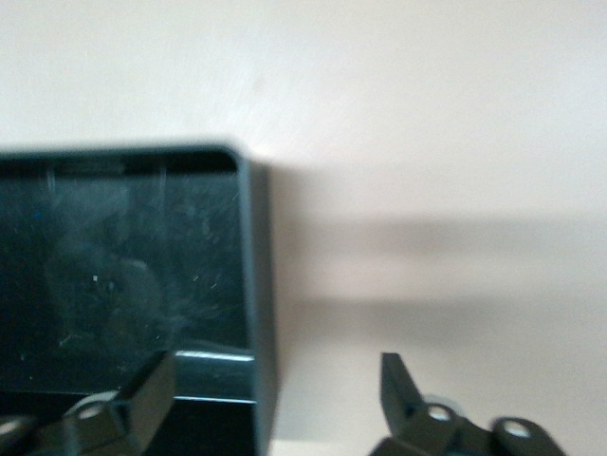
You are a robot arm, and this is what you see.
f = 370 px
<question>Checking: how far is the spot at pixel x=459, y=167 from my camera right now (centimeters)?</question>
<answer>27.5</answer>
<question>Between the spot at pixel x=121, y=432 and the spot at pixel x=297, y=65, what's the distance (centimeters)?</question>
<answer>25.5</answer>
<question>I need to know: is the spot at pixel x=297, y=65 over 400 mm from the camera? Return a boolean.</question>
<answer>false</answer>
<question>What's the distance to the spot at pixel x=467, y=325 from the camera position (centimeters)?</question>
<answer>29.5</answer>
